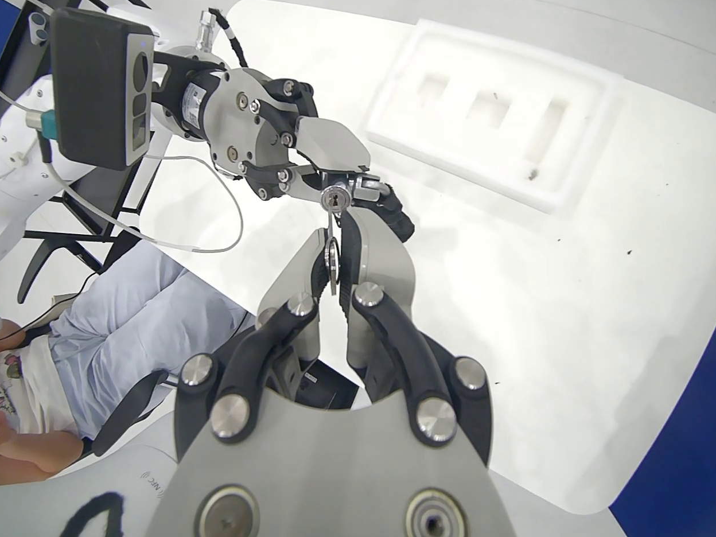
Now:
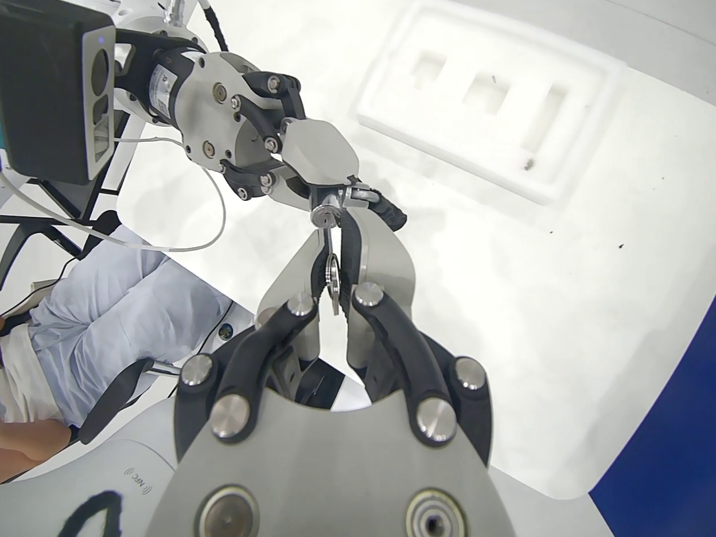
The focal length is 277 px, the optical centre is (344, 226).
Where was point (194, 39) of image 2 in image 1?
[221, 64]
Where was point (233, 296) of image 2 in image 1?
[246, 305]
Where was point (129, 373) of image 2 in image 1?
[144, 385]
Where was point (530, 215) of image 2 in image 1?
[536, 224]
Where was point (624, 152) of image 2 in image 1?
[626, 160]
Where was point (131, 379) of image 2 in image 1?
[145, 391]
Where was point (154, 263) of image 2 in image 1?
[171, 276]
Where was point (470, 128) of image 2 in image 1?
[474, 142]
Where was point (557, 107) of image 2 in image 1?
[557, 120]
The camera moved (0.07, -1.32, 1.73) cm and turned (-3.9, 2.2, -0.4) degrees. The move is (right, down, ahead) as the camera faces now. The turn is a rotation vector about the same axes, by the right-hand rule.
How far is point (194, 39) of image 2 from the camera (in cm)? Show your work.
Match in image 1: (221, 64)
Lens distortion: small
With the camera's turn undone = (221, 64) rotated by (3.9, -2.2, 0.4) degrees = (203, 33)
Disparity in x = 203 - 194 = 9 px, too small to triangulate
Depth by eye ≈ 20.4 cm
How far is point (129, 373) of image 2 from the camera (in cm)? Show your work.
Match in image 1: (144, 385)
Lens distortion: too large to triangulate
Depth by eye ≈ 59.0 cm
